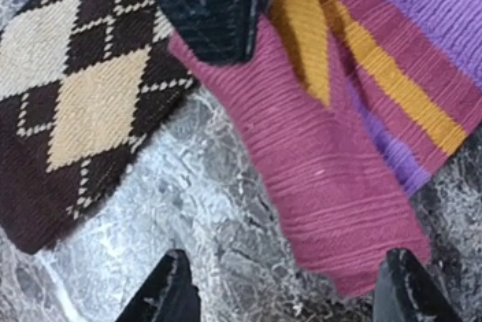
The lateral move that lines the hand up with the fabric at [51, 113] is 86 mm to the left.
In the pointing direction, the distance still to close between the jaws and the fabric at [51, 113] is 75 mm.
